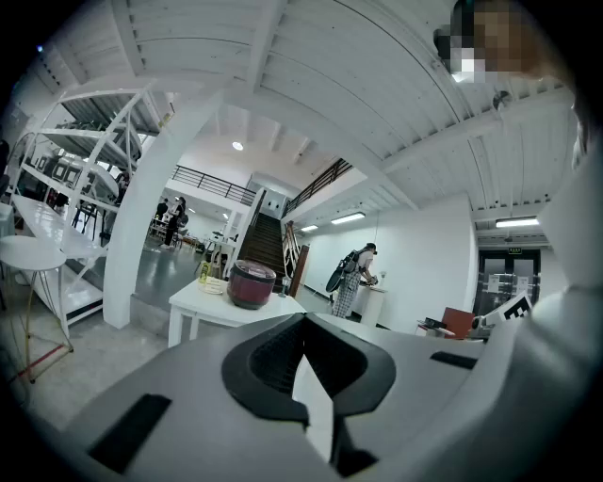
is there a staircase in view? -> Yes, in the background.
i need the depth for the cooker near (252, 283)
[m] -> 0.7 m
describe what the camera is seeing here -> A fisheye view over a gripper's black fingers into a white-walled indoor space with a dark red appliance on a white table, stairs behind it and a few people in the background.
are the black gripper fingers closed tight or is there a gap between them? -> The fingers have a gap between them.
